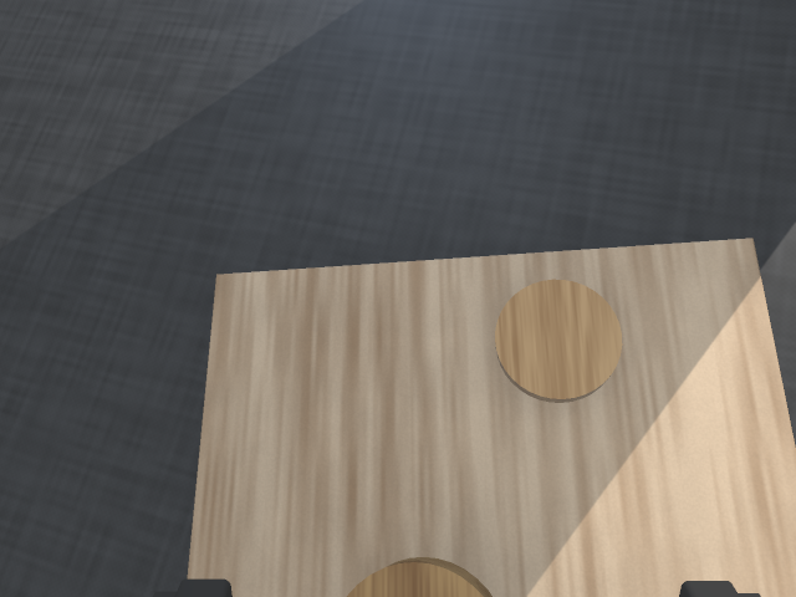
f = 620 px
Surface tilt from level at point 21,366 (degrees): 0 degrees
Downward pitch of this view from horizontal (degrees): 69 degrees
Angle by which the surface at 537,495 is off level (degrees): 0 degrees
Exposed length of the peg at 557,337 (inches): 0.3 in
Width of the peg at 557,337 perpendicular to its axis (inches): 1.6 in
